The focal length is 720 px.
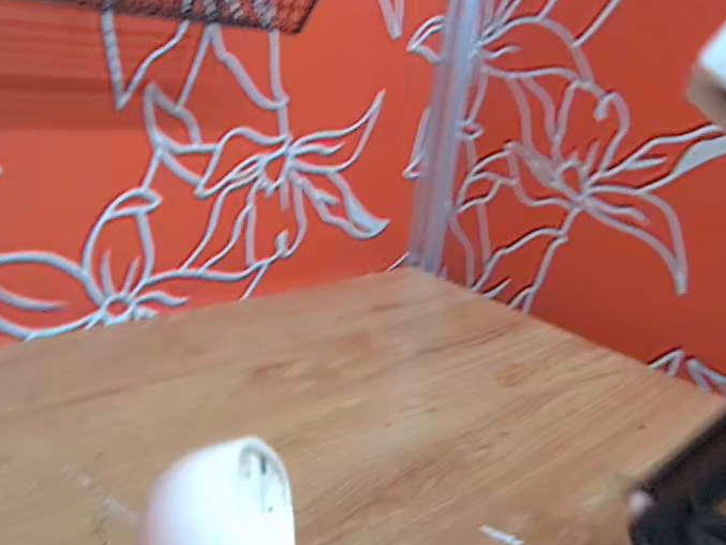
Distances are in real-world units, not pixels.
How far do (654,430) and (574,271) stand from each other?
1.011 ft

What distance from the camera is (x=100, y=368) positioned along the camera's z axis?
60.2 centimetres

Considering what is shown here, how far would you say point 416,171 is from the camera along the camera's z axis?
39.64 inches

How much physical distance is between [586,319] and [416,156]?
0.305 metres

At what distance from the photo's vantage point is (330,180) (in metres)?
0.895

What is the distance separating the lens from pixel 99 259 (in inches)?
27.73

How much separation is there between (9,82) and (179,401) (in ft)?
0.939

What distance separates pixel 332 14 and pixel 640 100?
1.180 ft

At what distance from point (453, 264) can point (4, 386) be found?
0.635m

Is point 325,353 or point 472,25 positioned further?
point 472,25

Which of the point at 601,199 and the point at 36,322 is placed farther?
the point at 601,199

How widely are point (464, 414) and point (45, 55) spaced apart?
0.456 m

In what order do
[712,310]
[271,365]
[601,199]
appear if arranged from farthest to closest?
[601,199]
[712,310]
[271,365]

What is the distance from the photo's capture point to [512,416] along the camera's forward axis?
0.622 meters

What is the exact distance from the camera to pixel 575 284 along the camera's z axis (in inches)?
35.67

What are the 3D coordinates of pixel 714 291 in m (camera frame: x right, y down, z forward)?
(0.388, 0.021, 0.791)

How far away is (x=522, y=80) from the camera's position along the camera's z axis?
3.037 feet

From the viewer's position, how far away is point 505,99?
0.948 m

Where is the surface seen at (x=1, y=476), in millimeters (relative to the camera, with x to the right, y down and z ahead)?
(-229, 122, 453)

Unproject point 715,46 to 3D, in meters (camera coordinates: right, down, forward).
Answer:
(0.083, -0.049, 0.172)

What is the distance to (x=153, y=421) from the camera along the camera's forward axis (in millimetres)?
538

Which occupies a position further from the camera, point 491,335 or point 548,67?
point 548,67

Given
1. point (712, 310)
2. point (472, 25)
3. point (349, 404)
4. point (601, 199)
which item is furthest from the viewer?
point (472, 25)
